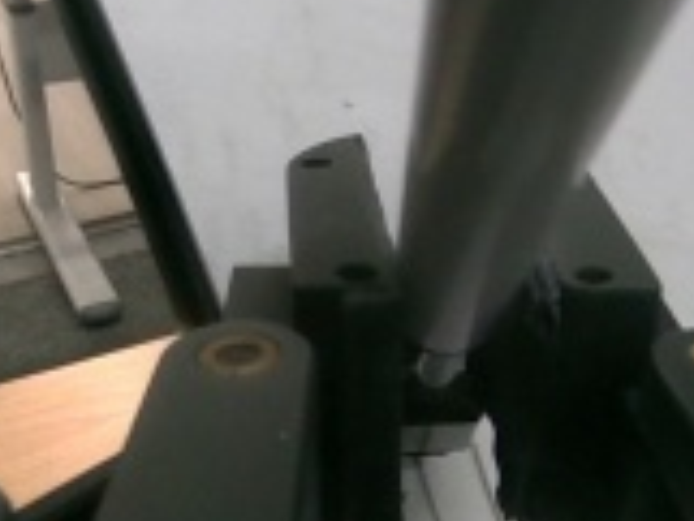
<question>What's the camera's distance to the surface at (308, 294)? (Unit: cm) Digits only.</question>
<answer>8.7</answer>
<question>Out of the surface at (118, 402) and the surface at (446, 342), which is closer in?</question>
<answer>surface at (446, 342)</answer>
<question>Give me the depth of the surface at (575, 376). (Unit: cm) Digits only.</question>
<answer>8.7</answer>
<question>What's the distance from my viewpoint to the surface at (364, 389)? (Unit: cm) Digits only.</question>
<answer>8.7</answer>
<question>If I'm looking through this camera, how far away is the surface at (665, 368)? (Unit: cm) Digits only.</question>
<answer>7.8</answer>
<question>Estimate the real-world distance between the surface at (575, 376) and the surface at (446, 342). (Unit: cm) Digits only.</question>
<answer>1.4</answer>
